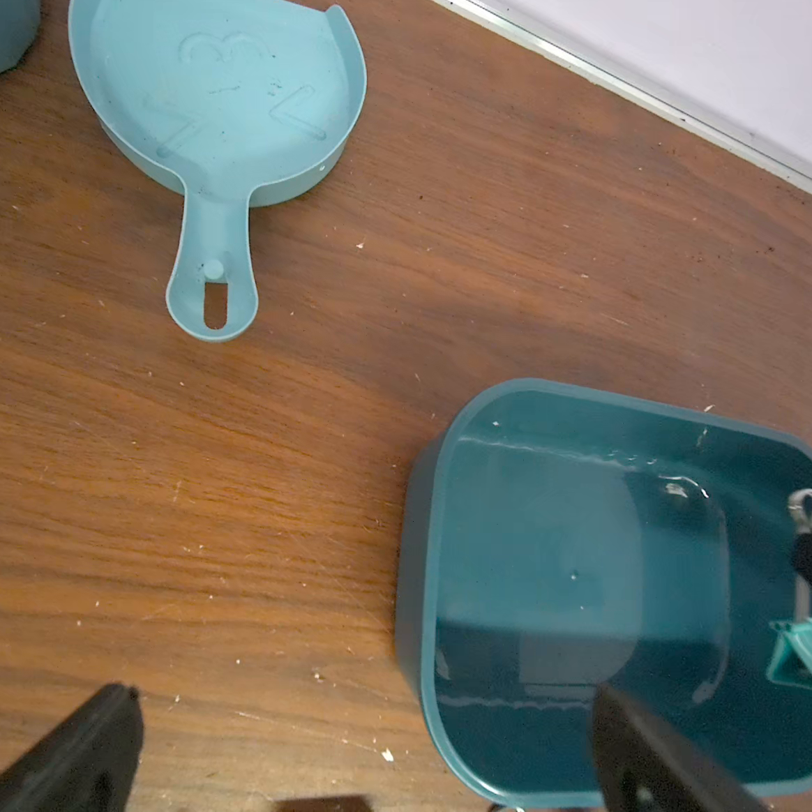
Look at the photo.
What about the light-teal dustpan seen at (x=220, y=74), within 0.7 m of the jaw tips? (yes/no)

yes

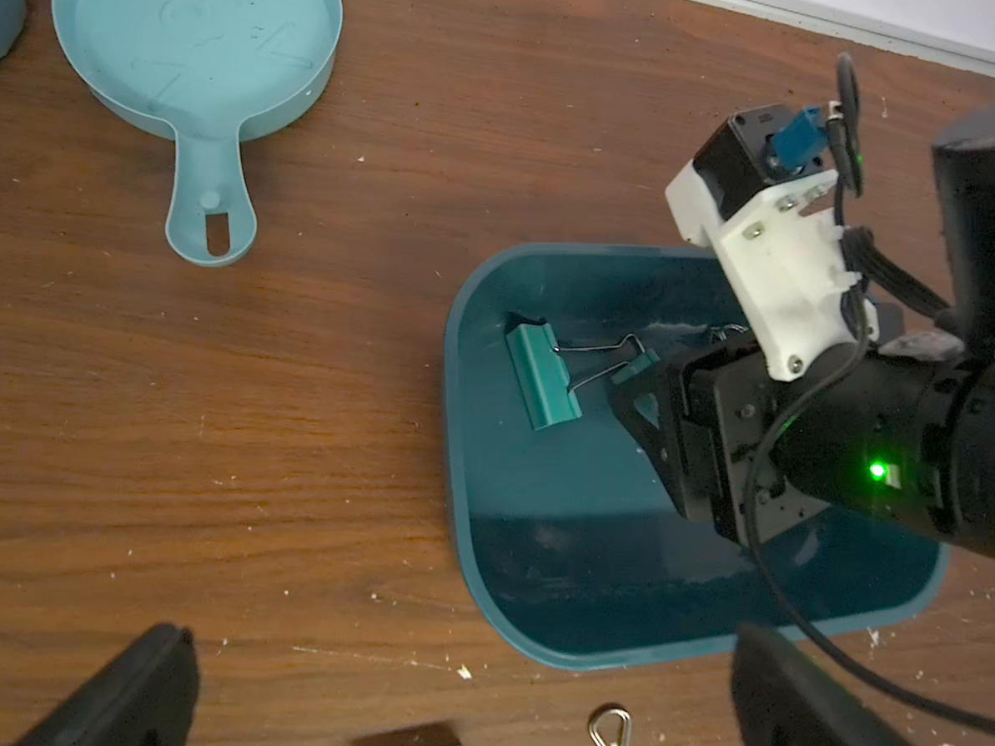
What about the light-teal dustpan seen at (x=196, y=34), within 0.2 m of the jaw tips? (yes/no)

no

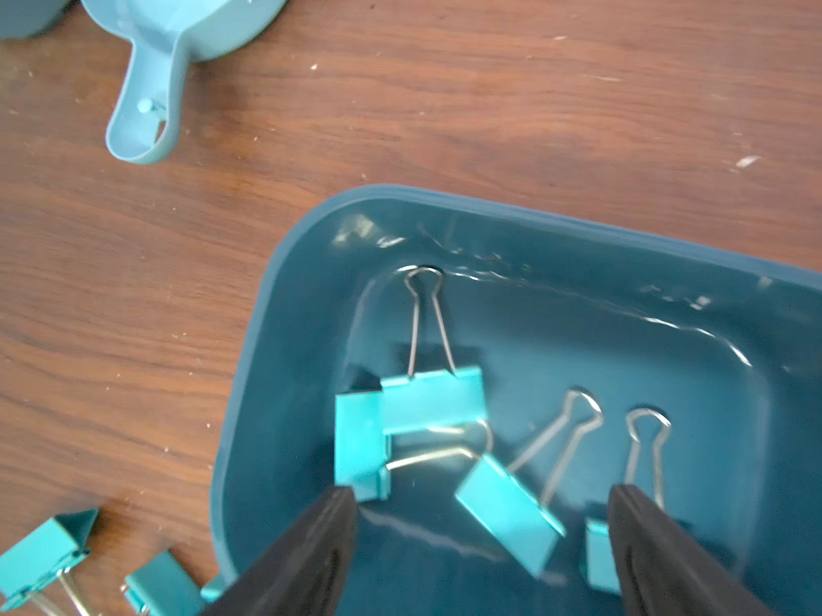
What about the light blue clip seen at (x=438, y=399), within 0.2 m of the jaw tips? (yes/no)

yes

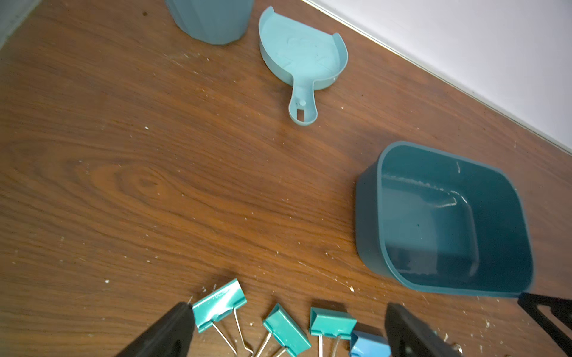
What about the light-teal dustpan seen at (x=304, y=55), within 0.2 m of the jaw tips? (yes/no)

no

